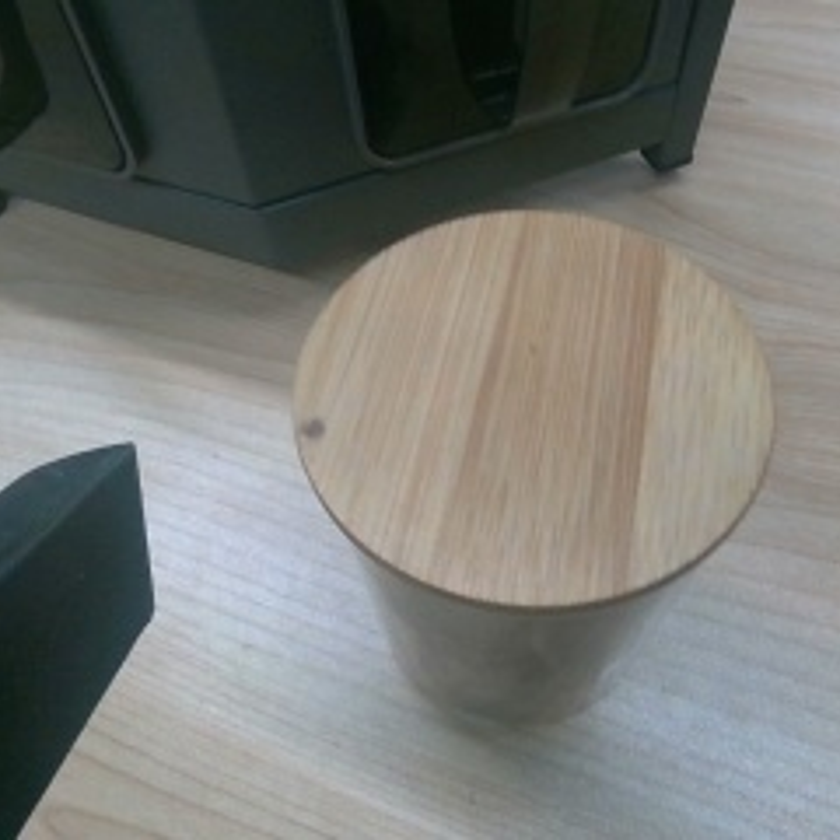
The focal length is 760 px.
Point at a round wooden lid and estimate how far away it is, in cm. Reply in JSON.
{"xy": [533, 400], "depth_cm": 9.6}
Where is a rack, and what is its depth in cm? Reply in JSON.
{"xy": [218, 124], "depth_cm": 15.6}
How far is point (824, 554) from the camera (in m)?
0.16
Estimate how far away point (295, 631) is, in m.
0.16
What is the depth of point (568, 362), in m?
0.10
